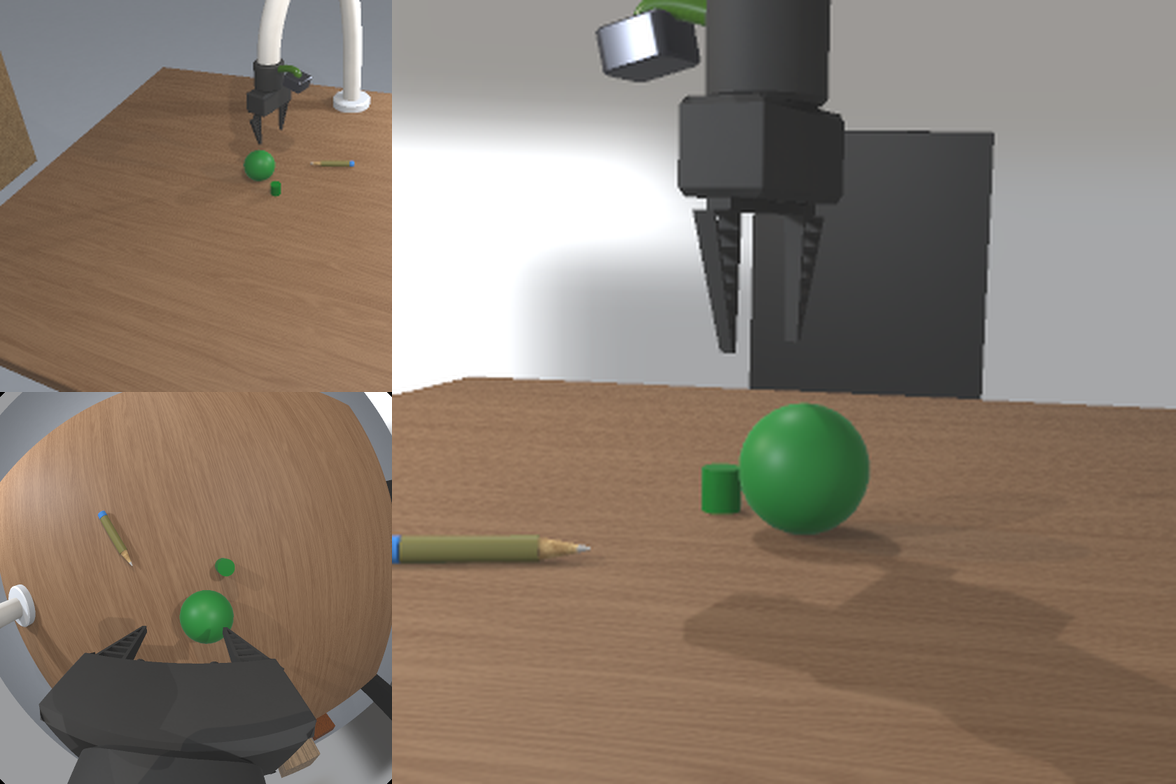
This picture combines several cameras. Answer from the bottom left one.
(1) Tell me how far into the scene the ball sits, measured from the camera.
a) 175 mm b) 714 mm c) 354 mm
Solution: a) 175 mm
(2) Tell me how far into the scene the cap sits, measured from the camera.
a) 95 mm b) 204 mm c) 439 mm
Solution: b) 204 mm
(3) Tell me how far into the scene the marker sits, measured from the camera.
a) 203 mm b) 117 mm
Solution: a) 203 mm
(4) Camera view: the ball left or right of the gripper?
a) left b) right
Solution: b) right
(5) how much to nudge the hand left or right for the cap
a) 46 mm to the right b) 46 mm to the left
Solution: a) 46 mm to the right
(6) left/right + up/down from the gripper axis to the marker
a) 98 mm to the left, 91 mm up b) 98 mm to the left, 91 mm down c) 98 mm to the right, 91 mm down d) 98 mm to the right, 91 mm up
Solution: a) 98 mm to the left, 91 mm up
